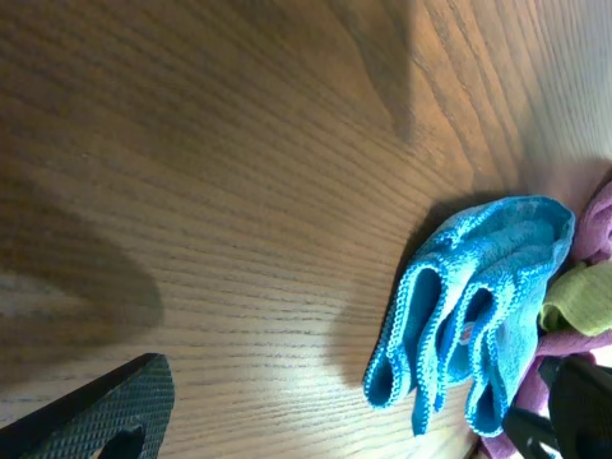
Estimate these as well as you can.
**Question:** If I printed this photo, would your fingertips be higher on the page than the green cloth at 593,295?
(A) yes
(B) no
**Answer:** (B) no

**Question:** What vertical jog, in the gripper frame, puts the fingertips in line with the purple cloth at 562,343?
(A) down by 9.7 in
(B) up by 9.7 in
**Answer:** (A) down by 9.7 in

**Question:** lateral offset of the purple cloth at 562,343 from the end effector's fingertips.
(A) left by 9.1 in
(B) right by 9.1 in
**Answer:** (B) right by 9.1 in

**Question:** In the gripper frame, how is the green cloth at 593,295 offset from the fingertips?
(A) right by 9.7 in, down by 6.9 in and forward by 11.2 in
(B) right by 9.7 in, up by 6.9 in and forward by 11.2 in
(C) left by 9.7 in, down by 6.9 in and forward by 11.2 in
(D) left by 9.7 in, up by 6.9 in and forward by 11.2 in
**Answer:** (A) right by 9.7 in, down by 6.9 in and forward by 11.2 in

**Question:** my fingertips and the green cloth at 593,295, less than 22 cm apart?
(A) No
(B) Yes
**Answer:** (A) No

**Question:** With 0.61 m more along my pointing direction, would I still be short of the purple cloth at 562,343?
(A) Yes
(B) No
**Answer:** (B) No

